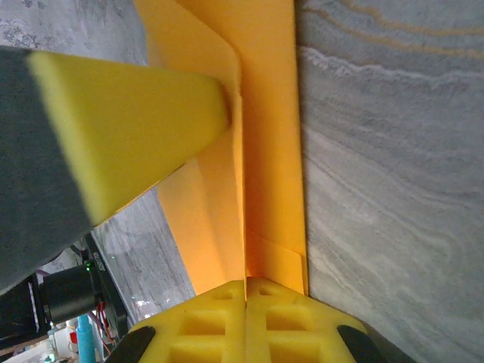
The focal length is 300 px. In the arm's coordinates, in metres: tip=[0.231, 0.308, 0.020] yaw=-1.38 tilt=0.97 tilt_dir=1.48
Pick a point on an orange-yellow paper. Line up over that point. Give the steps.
Orange-yellow paper: pixel (232, 203)
Spot straight below the gripper: (261, 287)
Gap right in the image ≈ -0.010 m
Gap up in the image ≈ 0.027 m
Image right, in the arm's axes = (cos(yaw), sin(yaw)) = (cos(-1.38), sin(-1.38)) = (0.190, -0.982)
Image up, in the arm's axes = (-sin(yaw), cos(yaw)) = (0.982, 0.190)
Move = gap right × image right + gap up × image up = -0.010 × (0.190, -0.982) + 0.027 × (0.982, 0.190) = (0.025, 0.015) m
New position = tip + move = (0.231, 0.308) + (0.025, 0.015) = (0.256, 0.323) m
Distance to move = √(0.025² + 0.015²) = 0.029 m
Lined up to begin with (within 0.02 m)? 0.029 ≥ 0.02, so no
